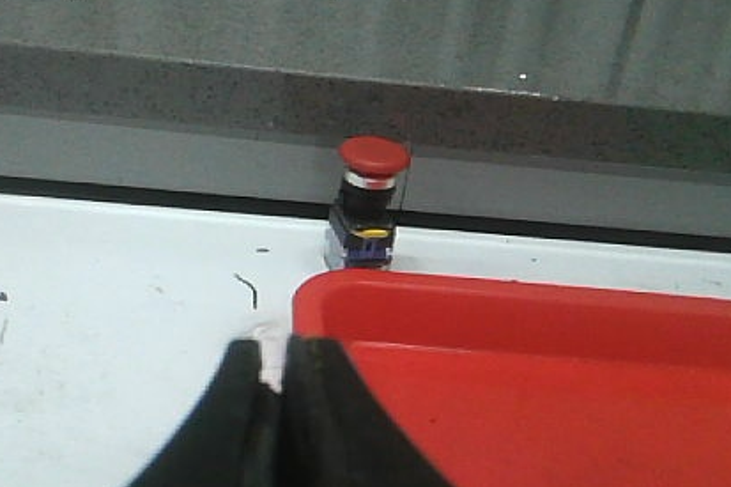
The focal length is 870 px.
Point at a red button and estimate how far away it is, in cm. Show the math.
Pixel: (370, 154)
Endpoints: (342, 156), (409, 156)
Span in pixels = 409 - 342 = 67 px
Real span: about 3.6 cm
Depth = focal length * real span / span in pixels = 870 * 3.6 / 67 = 46.7 cm
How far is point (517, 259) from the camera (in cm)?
53.3
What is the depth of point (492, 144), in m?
0.530
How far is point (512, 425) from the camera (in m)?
0.386
